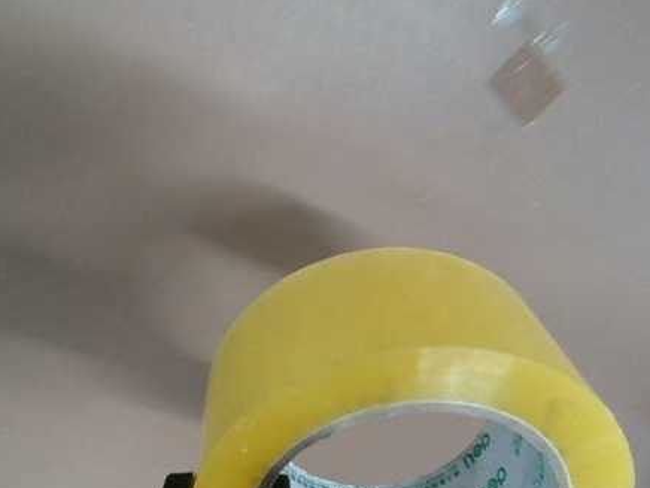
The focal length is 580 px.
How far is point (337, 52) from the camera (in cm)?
23.6
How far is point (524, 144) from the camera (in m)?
0.265
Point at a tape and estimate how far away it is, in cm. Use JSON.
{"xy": [373, 333], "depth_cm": 12.3}
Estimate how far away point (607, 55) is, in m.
0.252
